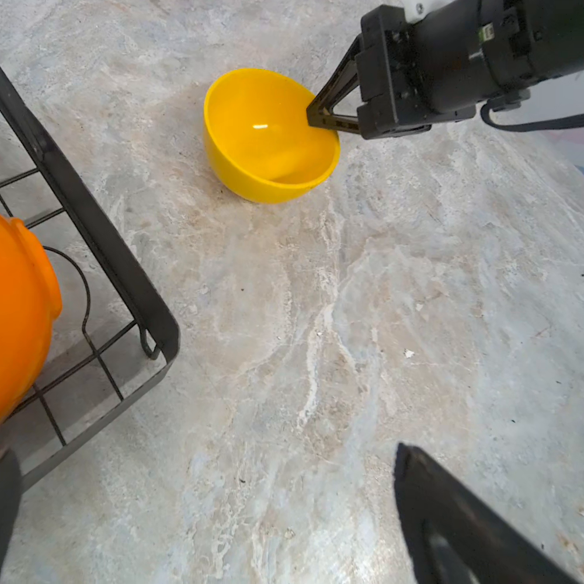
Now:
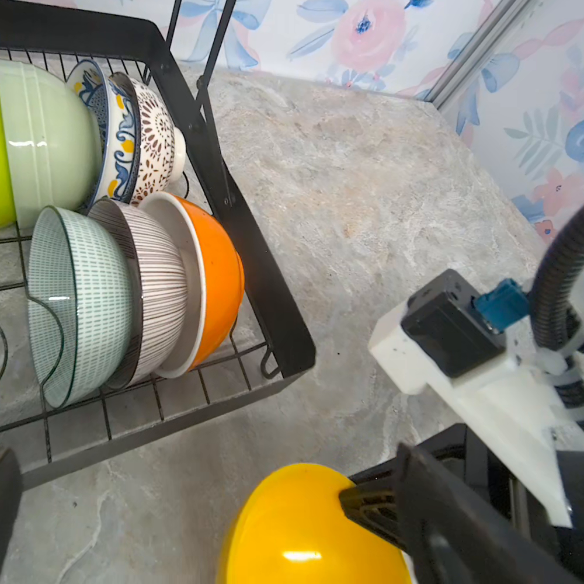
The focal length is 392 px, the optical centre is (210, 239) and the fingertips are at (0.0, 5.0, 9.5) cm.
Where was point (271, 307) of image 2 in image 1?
[125, 275]
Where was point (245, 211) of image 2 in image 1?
[60, 156]
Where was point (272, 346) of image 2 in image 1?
[141, 322]
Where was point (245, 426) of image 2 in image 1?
[132, 430]
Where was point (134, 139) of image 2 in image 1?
out of view
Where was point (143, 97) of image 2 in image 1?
out of view
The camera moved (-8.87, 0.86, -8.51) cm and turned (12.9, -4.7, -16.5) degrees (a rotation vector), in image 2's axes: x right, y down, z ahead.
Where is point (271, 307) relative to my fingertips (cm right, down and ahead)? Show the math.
Match in image 1: (125, 275)
Lens distortion: small
Without the rotation = (125, 275) rotated by (-12.9, 4.7, 16.5) degrees = (135, 343)
Shift in x = 135 − 271 = -136 px
Pixels from centre = 135 − 210 = -75 px
Depth = (focal length × move right − pixels from centre × move ahead) ÷ shift = (392 × (-8.87) − (-75) × (-8.51)) ÷ (-136) = (-3477.04 − 638.25) ÷ (-136) = -4115.29 ÷ (-136) = 30.3 cm
Right of the camera ≈ 4.7 cm
Down from the camera ≈ 4.9 cm
Offset = (right, down, depth) − fingertips = (4.7, 4.9, 30.3) − (0.0, 5.0, 9.5) = (4.7, -0.1, 20.8) cm
Would the fingertips close on that exact spot? no
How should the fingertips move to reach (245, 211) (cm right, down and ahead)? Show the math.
Match in image 1: (60, 156)
Lens distortion: small
Without the rotation = (60, 156) rotated by (-12.9, 4.7, 16.5) degrees = (115, 213)
Shift in x = 115 − 245 = -130 px
Pixels from centre = 115 − 210 = -95 px
Depth = (focal length × move right − pixels from centre × move ahead) ÷ shift = (392 × (-8.87) − (-95) × (-8.51)) ÷ (-130) = (-3477.04 − 808.45) ÷ (-130) = -4285.49 ÷ (-130) = 33.0 cm
Right of the camera ≈ 3.0 cm
Down from the camera ≈ -2.2 cm
Offset = (right, down, depth) − fingertips = (3.0, -2.2, 33.0) − (0.0, 5.0, 9.5) = (3.0, -7.2, 23.5) cm
Would the fingertips close on that exact spot? no
